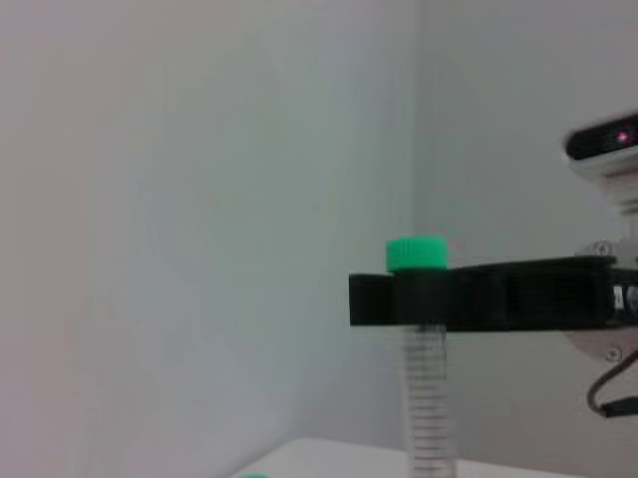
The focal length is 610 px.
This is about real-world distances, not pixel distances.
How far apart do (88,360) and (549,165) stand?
0.721 meters

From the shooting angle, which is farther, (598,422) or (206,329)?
(598,422)

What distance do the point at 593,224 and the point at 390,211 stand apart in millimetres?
297

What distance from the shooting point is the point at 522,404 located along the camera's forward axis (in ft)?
3.189

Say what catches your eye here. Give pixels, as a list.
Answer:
- tube (428,399)

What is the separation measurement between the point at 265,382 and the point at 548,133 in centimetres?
57.0

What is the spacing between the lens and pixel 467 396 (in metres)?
1.018

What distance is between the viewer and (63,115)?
481mm

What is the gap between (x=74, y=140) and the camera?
48.9 cm

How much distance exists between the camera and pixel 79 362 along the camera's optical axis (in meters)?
0.500

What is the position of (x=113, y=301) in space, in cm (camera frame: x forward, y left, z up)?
(52.6, 17.1, -5.1)

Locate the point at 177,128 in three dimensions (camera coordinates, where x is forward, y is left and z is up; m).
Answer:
(0.582, 0.128, 0.108)

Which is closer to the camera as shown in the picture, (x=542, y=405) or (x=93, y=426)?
(x=93, y=426)

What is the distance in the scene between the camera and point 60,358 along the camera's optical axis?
1.593ft

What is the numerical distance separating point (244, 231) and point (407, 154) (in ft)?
1.442

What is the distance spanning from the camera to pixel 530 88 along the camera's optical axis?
3.081ft

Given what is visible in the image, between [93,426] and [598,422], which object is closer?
[93,426]

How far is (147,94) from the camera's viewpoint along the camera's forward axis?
0.550m
